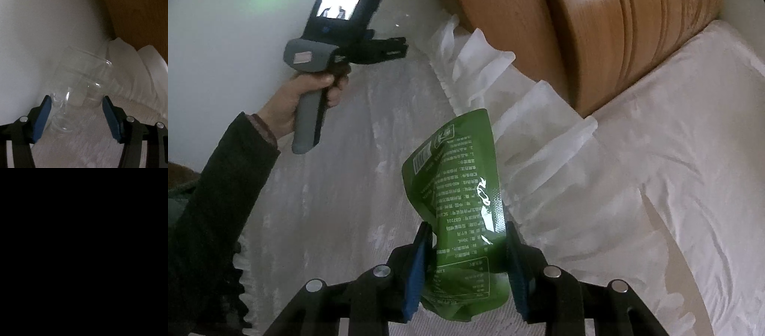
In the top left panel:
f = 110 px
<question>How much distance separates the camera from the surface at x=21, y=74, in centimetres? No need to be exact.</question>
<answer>9 cm</answer>
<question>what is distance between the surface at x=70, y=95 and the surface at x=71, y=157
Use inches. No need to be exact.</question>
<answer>4 in</answer>
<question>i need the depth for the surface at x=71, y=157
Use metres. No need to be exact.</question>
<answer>0.14 m</answer>
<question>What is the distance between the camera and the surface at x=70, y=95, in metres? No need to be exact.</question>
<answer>0.14 m</answer>
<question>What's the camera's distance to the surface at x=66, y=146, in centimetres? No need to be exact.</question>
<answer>15 cm</answer>
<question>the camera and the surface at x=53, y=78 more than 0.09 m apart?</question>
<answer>yep</answer>
